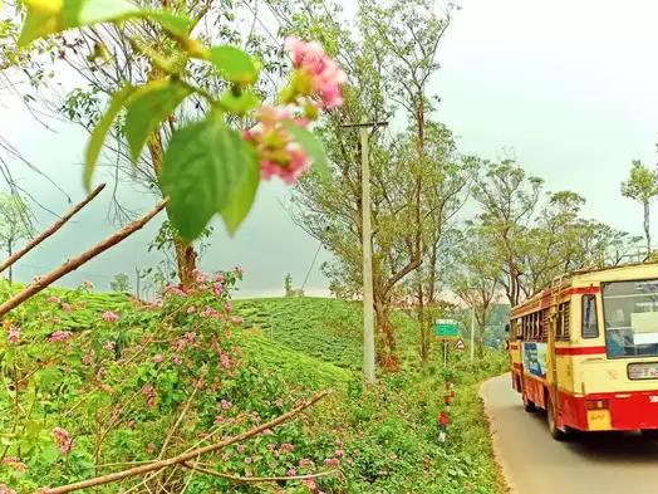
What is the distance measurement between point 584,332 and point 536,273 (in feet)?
102

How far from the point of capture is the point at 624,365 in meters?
8.92

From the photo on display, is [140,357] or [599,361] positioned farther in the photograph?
[599,361]

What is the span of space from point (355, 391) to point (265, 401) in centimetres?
473

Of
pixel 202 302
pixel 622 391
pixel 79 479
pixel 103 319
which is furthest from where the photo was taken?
pixel 622 391

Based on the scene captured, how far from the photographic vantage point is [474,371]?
3361 cm

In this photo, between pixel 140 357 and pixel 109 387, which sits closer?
pixel 109 387

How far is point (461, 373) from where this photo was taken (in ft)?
100

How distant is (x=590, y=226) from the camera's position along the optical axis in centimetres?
3958

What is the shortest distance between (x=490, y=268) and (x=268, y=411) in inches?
1345

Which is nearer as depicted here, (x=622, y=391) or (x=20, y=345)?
(x=20, y=345)

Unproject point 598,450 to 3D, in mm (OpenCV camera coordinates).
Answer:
(4187, 3163, 9990)

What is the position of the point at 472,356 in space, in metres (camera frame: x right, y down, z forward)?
(8.34, 6.33, 37.61)

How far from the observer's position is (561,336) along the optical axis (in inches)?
389

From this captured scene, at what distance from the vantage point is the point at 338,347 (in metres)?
44.4

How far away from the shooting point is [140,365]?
16.1ft

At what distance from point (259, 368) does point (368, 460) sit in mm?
1726

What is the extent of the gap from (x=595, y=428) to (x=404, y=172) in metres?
11.8

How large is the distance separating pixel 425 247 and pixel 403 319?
387 centimetres

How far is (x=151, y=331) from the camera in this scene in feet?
17.3

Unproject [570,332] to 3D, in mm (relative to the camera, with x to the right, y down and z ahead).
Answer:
(3464, 1223, 9227)

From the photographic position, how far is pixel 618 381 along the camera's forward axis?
888 centimetres

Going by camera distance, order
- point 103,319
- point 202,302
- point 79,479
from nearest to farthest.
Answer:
point 79,479 → point 103,319 → point 202,302
